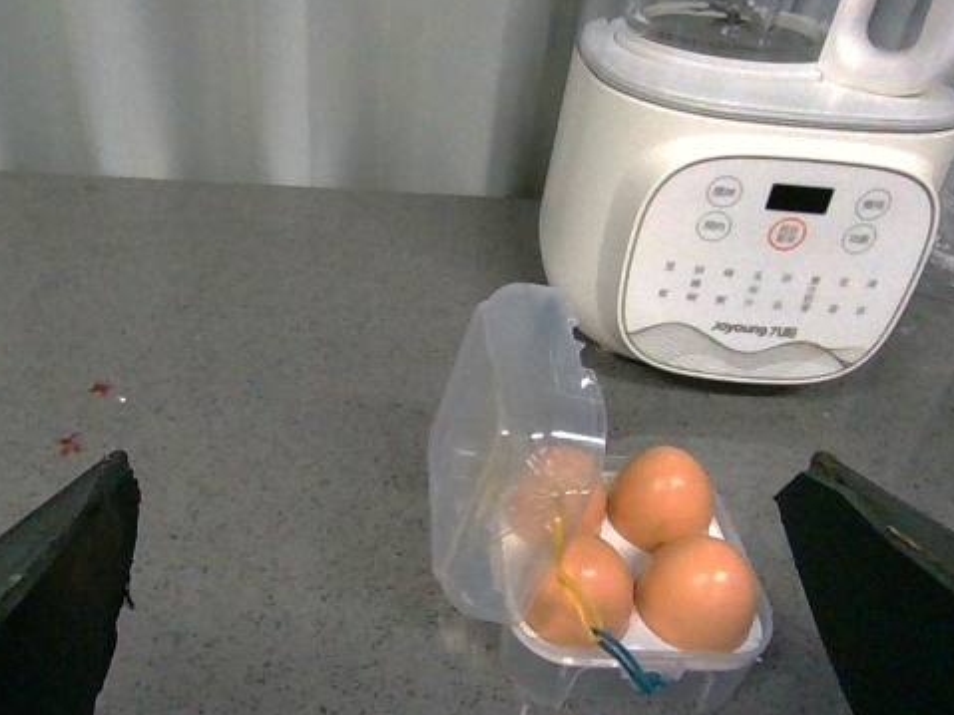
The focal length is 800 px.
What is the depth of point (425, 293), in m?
0.559
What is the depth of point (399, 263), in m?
0.598
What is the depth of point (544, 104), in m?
0.660
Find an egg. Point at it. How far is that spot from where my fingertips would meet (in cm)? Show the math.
Where the fingertips would meet: pixel (458, 482), depth ~ 10.2 cm
Egg: pixel (698, 586), depth ~ 28.3 cm
Ahead = object depth - fingertip depth = 28.3 - 10.2 = 18.1 cm
Right of the fingertips ~ 10.2 cm
Down from the fingertips ~ 7.6 cm
Total distance = sqrt(ahead**2 + right**2 + down**2) = sqrt(18.1**2 + 10.2**2 + 7.6**2) = 22.1 cm
